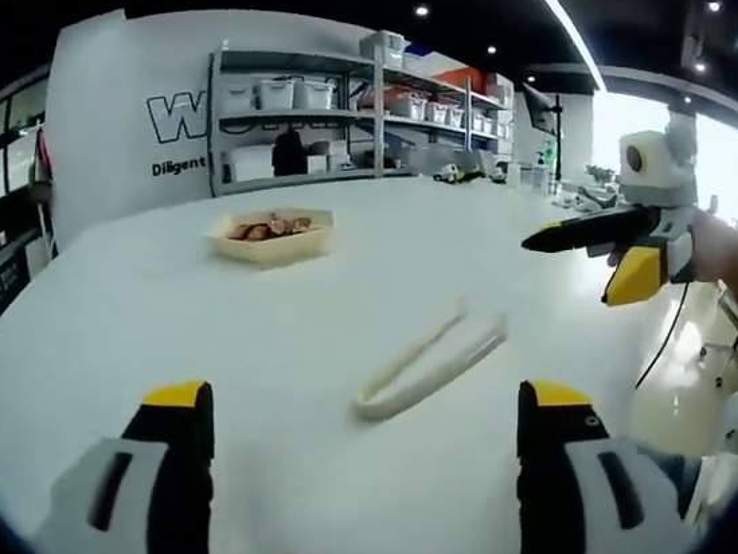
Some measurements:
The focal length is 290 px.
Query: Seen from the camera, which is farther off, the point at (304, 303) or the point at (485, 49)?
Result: the point at (485, 49)
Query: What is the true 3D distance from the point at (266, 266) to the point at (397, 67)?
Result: 283.9 cm
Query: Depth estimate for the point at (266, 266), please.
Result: 33.9 cm
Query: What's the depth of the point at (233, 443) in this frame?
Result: 12.3 cm
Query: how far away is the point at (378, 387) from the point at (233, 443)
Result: 9.4 cm
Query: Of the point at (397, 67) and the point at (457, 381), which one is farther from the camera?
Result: the point at (397, 67)
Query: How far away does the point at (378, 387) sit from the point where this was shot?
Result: 16.9 cm
